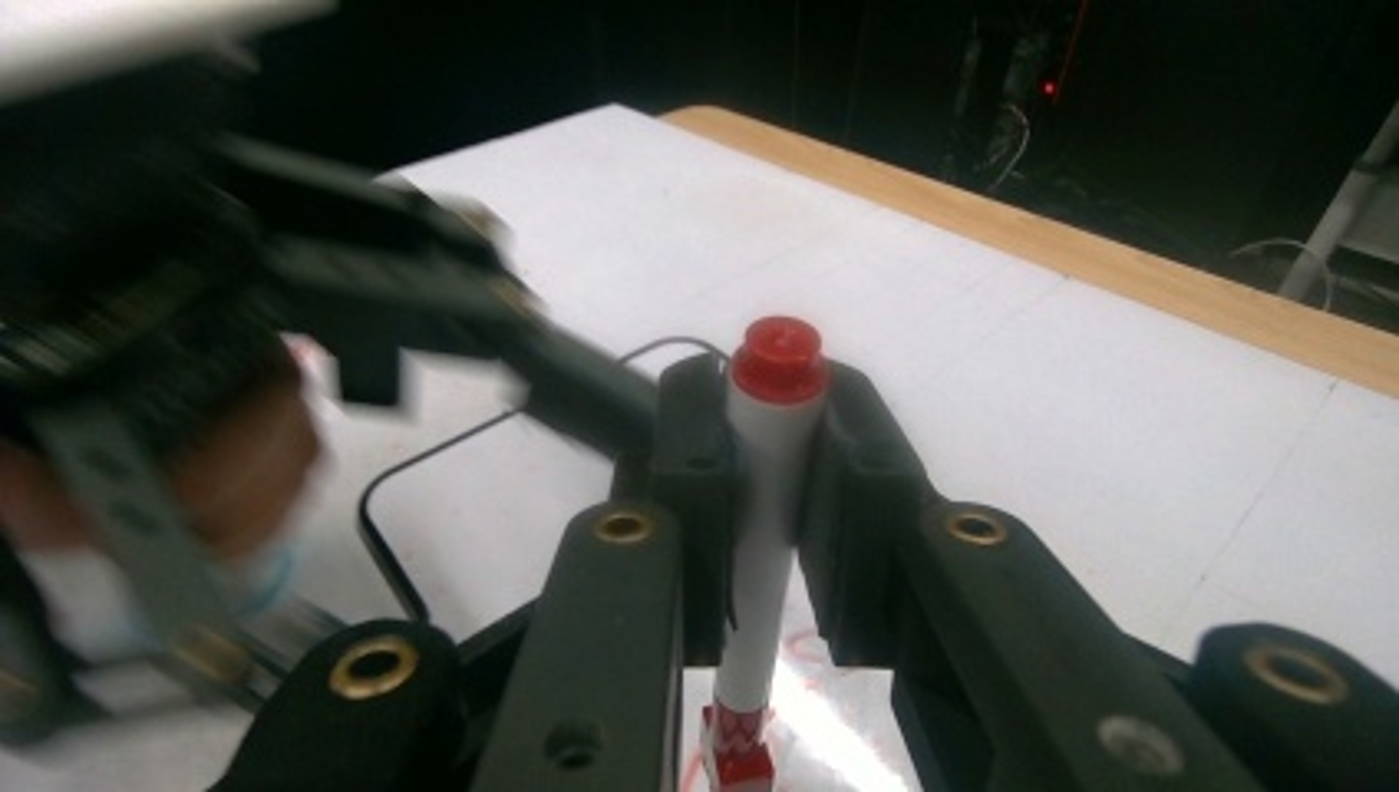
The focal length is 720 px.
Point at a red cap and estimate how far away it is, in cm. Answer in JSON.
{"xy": [780, 364], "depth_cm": 8.3}
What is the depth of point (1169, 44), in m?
1.44
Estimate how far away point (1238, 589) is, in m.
0.23
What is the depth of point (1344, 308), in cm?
130.1
